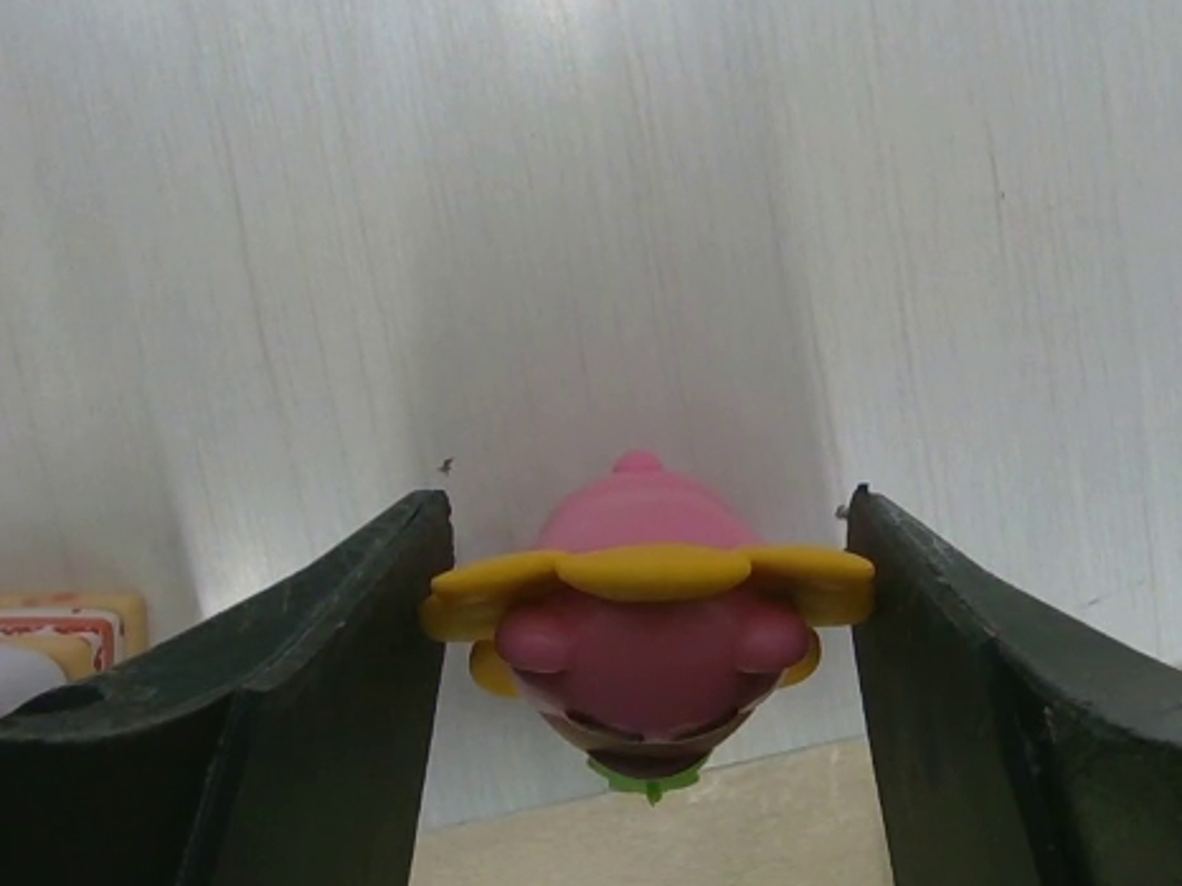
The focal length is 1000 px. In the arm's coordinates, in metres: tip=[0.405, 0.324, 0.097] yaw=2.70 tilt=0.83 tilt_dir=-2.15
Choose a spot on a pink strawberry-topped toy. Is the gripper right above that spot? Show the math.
Pink strawberry-topped toy: at (648, 625)
Spot straight below the gripper: (650, 513)
Gap right in the image ≈ -0.005 m
Gap up in the image ≈ -0.007 m
Image right, in the arm's axes = (cos(yaw), sin(yaw)) = (cos(2.70), sin(2.70)) = (-0.904, 0.427)
Image up, in the arm's axes = (-sin(yaw), cos(yaw)) = (-0.427, -0.904)
Move = gap right × image right + gap up × image up = -0.005 × (-0.904, 0.427) + (-0.007) × (-0.427, -0.904) = (0.008, 0.004) m
New position = tip + move = (0.405, 0.324) + (0.008, 0.004) = (0.413, 0.328) m
Distance to move = √(0.008² + 0.004²) = 0.009 m
Lined up (within 0.02 m)? 0.009 < 0.02, so yes
